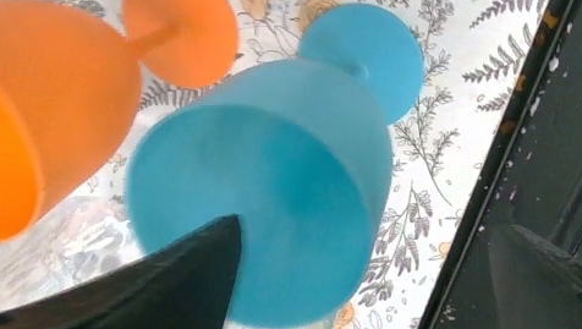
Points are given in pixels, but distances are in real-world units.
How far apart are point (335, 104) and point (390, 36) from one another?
132 mm

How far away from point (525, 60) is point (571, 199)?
0.091 m

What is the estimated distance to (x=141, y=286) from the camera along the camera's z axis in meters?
0.101

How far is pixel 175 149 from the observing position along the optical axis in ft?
0.541

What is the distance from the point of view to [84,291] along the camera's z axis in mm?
102

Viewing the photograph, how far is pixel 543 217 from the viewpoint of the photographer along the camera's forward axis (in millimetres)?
303

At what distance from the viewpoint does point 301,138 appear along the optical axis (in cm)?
15.1

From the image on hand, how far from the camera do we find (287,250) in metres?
0.171

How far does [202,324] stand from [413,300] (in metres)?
0.275

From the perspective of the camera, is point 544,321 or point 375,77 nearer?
point 544,321

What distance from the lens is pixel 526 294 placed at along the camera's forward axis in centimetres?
10.9

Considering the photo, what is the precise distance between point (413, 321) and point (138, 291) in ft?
1.029

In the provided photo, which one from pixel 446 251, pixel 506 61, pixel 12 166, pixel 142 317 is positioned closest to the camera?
pixel 142 317

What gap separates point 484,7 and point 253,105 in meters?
0.173

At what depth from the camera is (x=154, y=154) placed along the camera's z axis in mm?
167

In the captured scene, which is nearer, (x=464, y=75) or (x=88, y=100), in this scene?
(x=88, y=100)

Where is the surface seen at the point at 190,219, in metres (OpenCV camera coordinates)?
(-0.031, 0.018, 0.175)

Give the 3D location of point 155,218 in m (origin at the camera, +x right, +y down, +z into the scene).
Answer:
(-0.042, 0.017, 0.177)

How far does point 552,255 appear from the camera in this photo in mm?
106

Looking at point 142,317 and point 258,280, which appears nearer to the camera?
point 142,317

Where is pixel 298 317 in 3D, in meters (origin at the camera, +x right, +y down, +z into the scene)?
(0.003, 0.050, 0.175)

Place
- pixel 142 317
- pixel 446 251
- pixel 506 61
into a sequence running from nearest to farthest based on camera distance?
pixel 142 317 → pixel 506 61 → pixel 446 251

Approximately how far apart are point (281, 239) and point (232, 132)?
0.126ft
